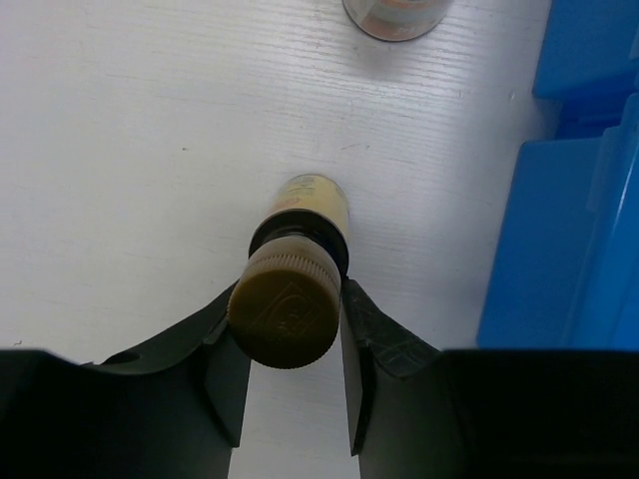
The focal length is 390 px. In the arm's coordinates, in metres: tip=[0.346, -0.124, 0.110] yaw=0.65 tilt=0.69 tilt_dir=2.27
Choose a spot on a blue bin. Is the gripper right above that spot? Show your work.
Blue bin: at (574, 200)
Going straight down, the gripper lands at: (297, 287)
Error right in the image ≈ 0.110 m
Error up in the image ≈ 0.032 m
Image right, in the arm's axes = (cos(yaw), sin(yaw)) = (cos(0.65), sin(0.65)) = (0.796, 0.605)
Image up, in the arm's axes = (-sin(yaw), cos(yaw)) = (-0.605, 0.796)
Move = error right * image right + error up * image up = 0.110 * (0.796, 0.605) + 0.032 * (-0.605, 0.796) = (0.068, 0.092) m
Goal = tip + move = (0.346, -0.124) + (0.068, 0.092) = (0.414, -0.032) m
Length of the move = sqrt(0.068^2 + 0.092^2) = 0.114 m
Lined up (within 0.02 m)? 0.114 >= 0.02, so no
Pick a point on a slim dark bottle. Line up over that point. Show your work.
Slim dark bottle: at (301, 214)
Going straight down, the gripper lands at: (297, 287)
Error right in the image ≈ 0.001 m
Error up in the image ≈ 0.028 m
Image right, in the arm's axes = (cos(yaw), sin(yaw)) = (cos(0.65), sin(0.65)) = (0.796, 0.605)
Image up, in the arm's axes = (-sin(yaw), cos(yaw)) = (-0.605, 0.796)
Move = error right * image right + error up * image up = 0.001 * (0.796, 0.605) + 0.028 * (-0.605, 0.796) = (-0.016, 0.023) m
Goal = tip + move = (0.346, -0.124) + (-0.016, 0.023) = (0.330, -0.101) m
Length of the move = sqrt((-0.016)^2 + 0.023^2) = 0.028 m
Lined up before the move (within 0.02 m)? 0.028 >= 0.02, so no
